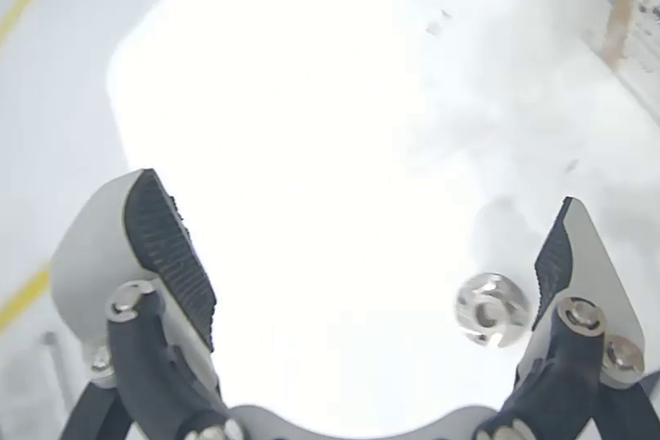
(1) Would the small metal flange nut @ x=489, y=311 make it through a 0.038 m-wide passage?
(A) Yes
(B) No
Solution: B
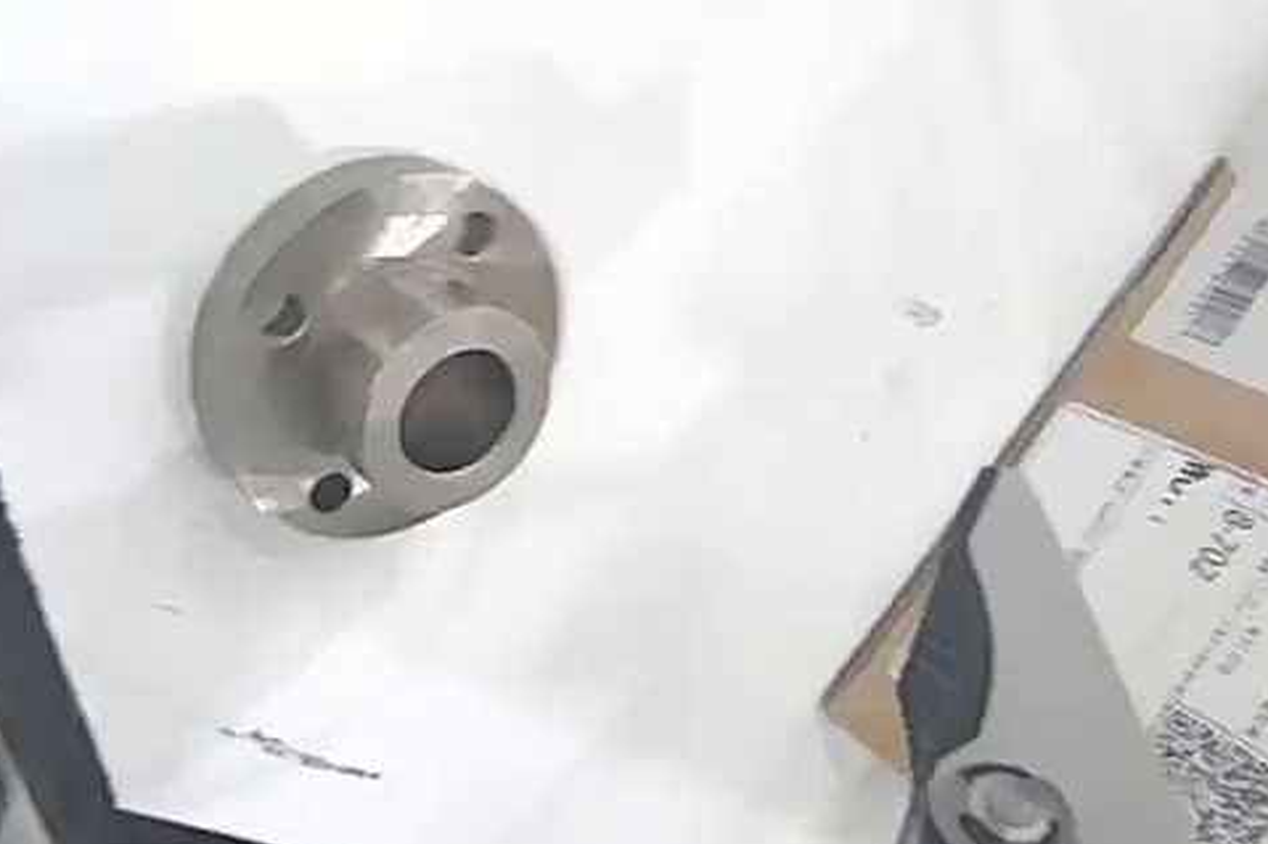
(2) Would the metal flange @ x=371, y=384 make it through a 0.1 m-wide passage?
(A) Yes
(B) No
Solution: A
